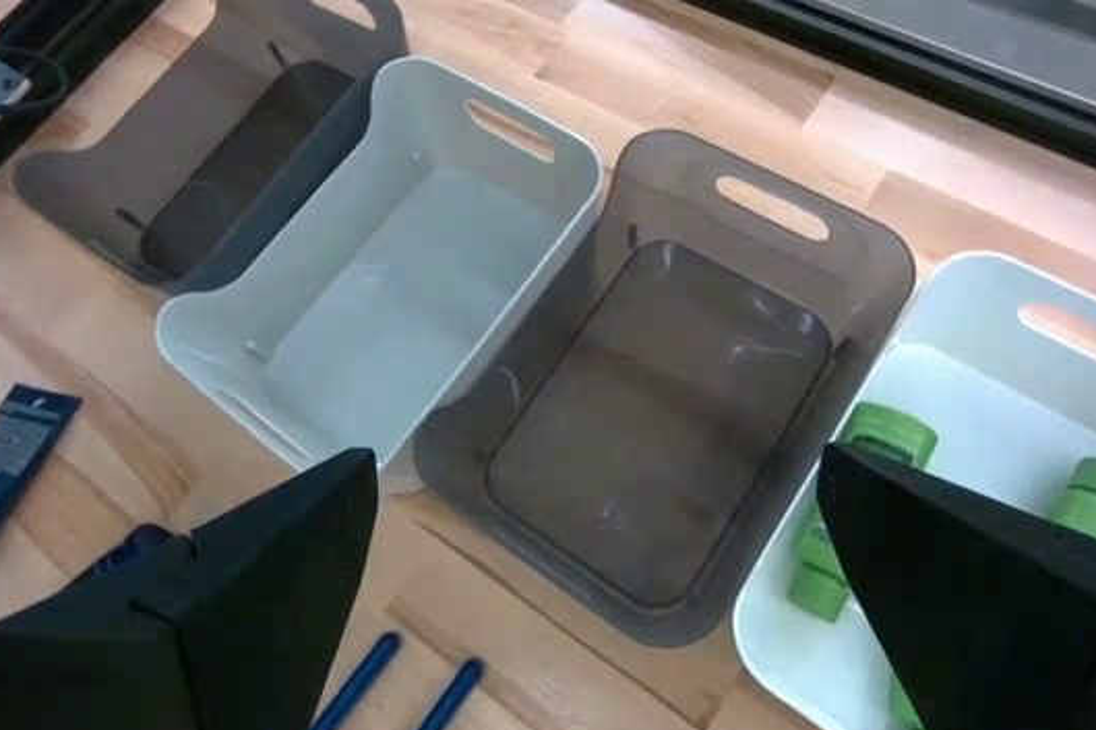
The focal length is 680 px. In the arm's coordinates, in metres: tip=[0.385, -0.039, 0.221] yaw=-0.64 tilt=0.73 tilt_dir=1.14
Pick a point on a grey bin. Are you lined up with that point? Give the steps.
Grey bin: pixel (621, 451)
Going straight down, the gripper lands at: (660, 571)
Error right in the image ≈ -0.017 m
Error up in the image ≈ 0.058 m
Image right, in the arm's axes = (cos(yaw), sin(yaw)) = (cos(-0.64), sin(-0.64)) = (0.802, -0.597)
Image up, in the arm's axes = (-sin(yaw), cos(yaw)) = (0.597, 0.802)
Move = error right × image right + error up × image up = -0.017 × (0.802, -0.597) + 0.058 × (0.597, 0.802) = (0.021, 0.057) m
Target = tip + move = (0.385, -0.039) + (0.021, 0.057) = (0.406, 0.018) m
Distance to move = √(0.021² + 0.057²) = 0.061 m
Lined up (within 0.02 m)? 0.061 ≥ 0.02, so no
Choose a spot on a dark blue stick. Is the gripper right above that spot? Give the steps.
Dark blue stick: pixel (385, 648)
Going straight down, the gripper lands at: (660, 571)
Error right in the image ≈ -0.132 m
Error up in the image ≈ -0.034 m
Image right, in the arm's axes = (cos(yaw), sin(yaw)) = (cos(-0.64), sin(-0.64)) = (0.802, -0.597)
Image up, in the arm's axes = (-sin(yaw), cos(yaw)) = (0.597, 0.802)
Move = error right × image right + error up × image up = -0.132 × (0.802, -0.597) + (-0.034) × (0.597, 0.802) = (-0.126, 0.052) m
Target = tip + move = (0.385, -0.039) + (-0.126, 0.052) = (0.259, 0.013) m
Distance to move = √((-0.126)² + 0.052²) = 0.136 m
Lined up (within 0.02 m)? 0.136 ≥ 0.02, so no
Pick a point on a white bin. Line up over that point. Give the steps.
White bin: pixel (358, 327)
Going straight down, the gripper lands at: (660, 571)
Error right in the image ≈ -0.162 m
Error up in the image ≈ 0.134 m
Image right, in the arm's axes = (cos(yaw), sin(yaw)) = (cos(-0.64), sin(-0.64)) = (0.802, -0.597)
Image up, in the arm's axes = (-sin(yaw), cos(yaw)) = (0.597, 0.802)
Move = error right × image right + error up × image up = -0.162 × (0.802, -0.597) + 0.134 × (0.597, 0.802) = (-0.050, 0.204) m
Target = tip + move = (0.385, -0.039) + (-0.050, 0.204) = (0.335, 0.165) m
Distance to move = √((-0.050)² + 0.204²) = 0.210 m
Lined up before moving (within 0.02 m)? 0.210 ≥ 0.02, so no
